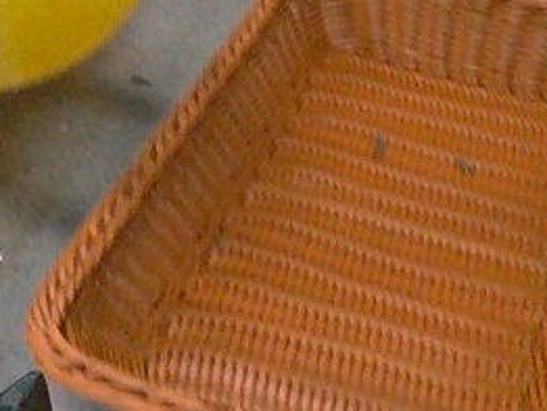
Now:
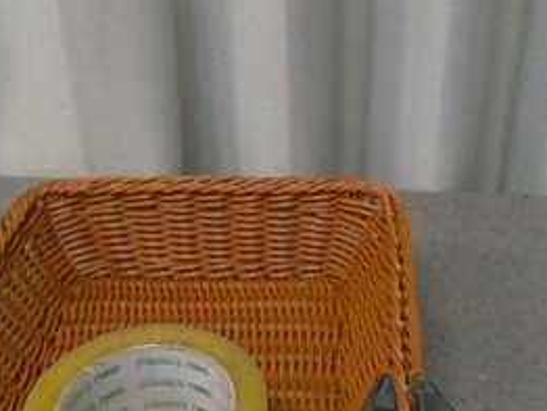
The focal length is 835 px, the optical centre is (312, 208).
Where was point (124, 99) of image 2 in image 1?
out of view
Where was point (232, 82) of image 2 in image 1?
out of view
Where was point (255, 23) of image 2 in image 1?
out of view
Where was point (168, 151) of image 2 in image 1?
out of view
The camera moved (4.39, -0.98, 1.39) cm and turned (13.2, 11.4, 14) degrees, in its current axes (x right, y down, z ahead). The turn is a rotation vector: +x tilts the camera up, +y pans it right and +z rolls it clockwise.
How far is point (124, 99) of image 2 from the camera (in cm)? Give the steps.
In image 1: out of view, so can't triangulate
Estimated depth ≈ 62.6 cm
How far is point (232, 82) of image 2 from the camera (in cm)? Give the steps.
In image 1: out of view, so can't triangulate
Estimated depth ≈ 63.4 cm
